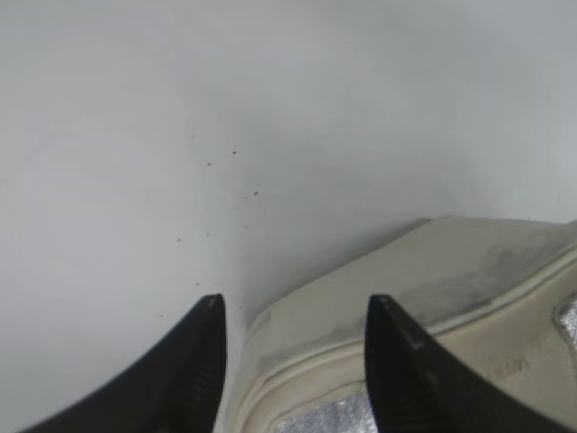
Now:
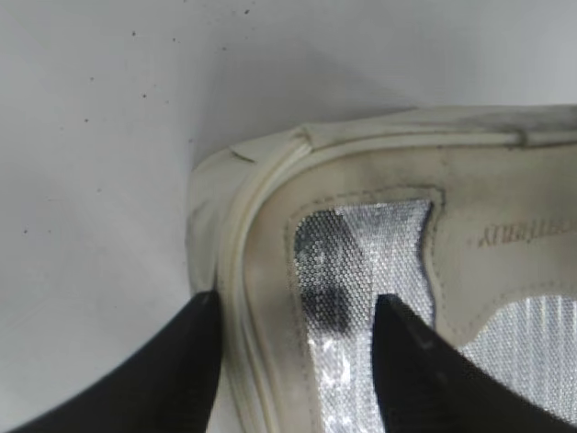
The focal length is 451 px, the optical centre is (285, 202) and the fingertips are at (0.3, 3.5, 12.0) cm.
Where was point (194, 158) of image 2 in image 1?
[246, 317]
